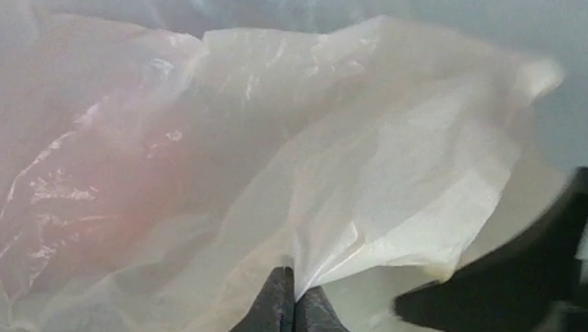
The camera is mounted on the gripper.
Looking at pixel <358, 2> and pixel <564, 262>, the one further back is pixel <358, 2>.
Between pixel <288, 290> and pixel <449, 277>, the nearer to the camera turns out to be pixel <288, 290>.
The distance from the camera to pixel <289, 298> is 119 millimetres.
Pixel <523, 180> appears at a camera distance of 413 millimetres.
